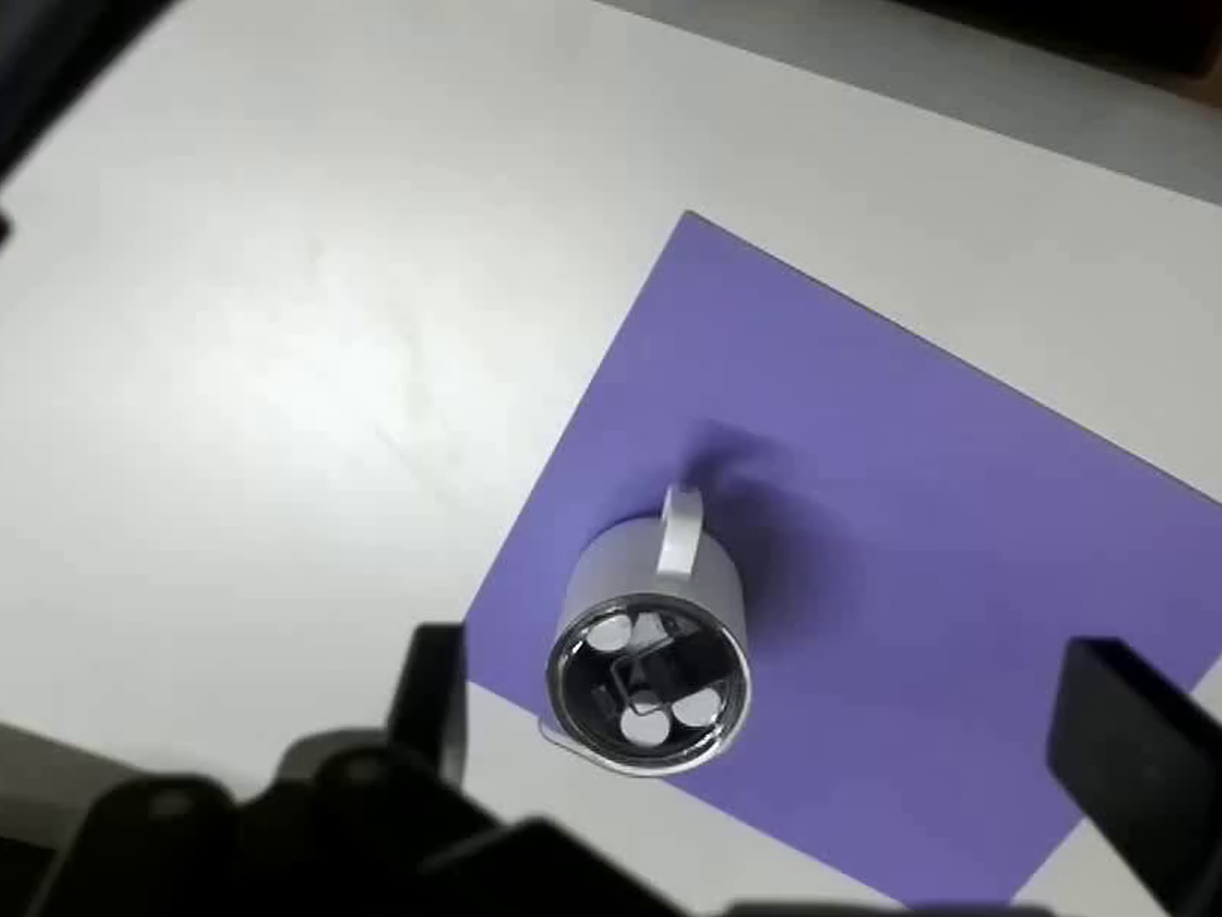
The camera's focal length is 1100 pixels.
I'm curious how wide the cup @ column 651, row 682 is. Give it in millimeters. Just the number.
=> 75
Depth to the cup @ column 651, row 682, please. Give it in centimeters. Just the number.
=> 46.1
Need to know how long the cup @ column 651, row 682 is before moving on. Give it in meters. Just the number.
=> 0.126
